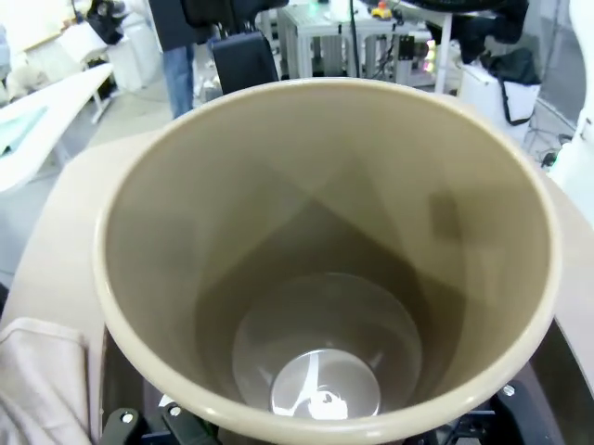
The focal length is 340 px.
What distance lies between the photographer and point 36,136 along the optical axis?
535mm

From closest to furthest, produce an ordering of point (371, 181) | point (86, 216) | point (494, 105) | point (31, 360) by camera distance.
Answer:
point (371, 181), point (31, 360), point (86, 216), point (494, 105)

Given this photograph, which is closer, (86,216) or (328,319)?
(328,319)

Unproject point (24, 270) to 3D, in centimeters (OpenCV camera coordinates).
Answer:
(-27.1, 4.2, 25.6)

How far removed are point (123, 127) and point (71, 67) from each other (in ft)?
4.469

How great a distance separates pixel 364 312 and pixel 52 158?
0.681 meters

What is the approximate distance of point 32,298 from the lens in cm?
23.2

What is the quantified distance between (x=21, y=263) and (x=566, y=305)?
1.640 feet

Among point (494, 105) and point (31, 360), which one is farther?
point (494, 105)

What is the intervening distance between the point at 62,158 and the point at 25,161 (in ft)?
0.406

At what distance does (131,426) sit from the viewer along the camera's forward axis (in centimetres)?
7.7

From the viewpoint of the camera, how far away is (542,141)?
1.952 meters

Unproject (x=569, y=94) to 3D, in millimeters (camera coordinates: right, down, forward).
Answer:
(2504, -1233, 2186)

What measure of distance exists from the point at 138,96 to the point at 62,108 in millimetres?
2564

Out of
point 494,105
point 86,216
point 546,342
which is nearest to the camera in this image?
point 546,342

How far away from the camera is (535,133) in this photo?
79.87 inches

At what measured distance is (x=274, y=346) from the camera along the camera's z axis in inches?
5.62

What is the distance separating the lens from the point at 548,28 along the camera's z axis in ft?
7.055

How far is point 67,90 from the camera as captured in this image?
0.709 metres

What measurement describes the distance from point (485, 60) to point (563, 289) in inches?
77.86

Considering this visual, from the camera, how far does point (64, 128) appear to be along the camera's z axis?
0.550 meters

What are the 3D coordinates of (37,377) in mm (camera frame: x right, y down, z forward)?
(-196, 113, 182)
